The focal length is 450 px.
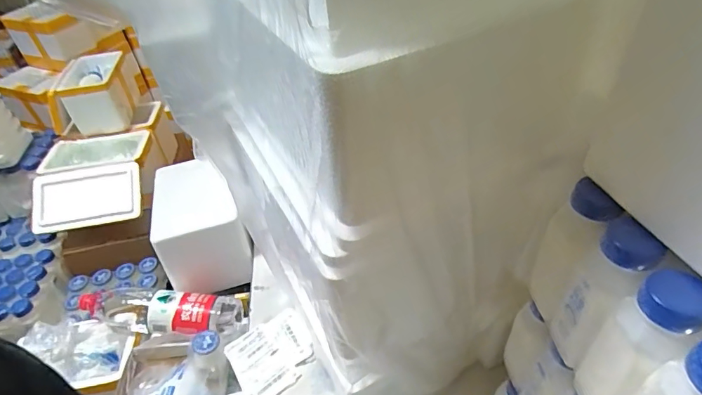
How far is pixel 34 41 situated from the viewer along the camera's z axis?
1.537 meters

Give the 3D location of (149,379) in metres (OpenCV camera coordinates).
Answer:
(-0.365, 0.328, 0.813)

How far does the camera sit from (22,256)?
1.093 metres

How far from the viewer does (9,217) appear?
3.946ft

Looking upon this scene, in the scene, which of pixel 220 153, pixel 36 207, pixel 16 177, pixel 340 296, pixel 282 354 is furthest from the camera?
pixel 16 177

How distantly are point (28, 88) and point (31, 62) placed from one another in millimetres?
215

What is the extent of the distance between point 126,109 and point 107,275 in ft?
1.463

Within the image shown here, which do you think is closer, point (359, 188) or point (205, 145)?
point (359, 188)

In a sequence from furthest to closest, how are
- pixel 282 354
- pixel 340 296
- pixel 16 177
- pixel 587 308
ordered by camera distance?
1. pixel 16 177
2. pixel 282 354
3. pixel 340 296
4. pixel 587 308

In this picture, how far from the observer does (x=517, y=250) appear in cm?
47.9

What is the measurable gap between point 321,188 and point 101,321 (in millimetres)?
797

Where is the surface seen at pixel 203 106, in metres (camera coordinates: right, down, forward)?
(-0.195, -0.120, 0.594)

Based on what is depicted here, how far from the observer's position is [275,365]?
0.758m

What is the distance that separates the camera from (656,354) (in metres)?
0.294

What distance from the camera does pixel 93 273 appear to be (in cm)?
111.3

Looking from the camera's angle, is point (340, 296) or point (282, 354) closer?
point (340, 296)

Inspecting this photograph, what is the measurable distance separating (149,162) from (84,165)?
172mm

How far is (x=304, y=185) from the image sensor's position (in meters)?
0.377

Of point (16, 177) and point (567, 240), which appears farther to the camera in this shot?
point (16, 177)

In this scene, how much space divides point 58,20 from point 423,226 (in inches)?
58.16

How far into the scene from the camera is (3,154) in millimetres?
1087

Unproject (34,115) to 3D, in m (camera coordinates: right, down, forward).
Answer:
(-1.066, -0.276, 1.516)

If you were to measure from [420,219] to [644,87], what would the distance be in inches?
7.13
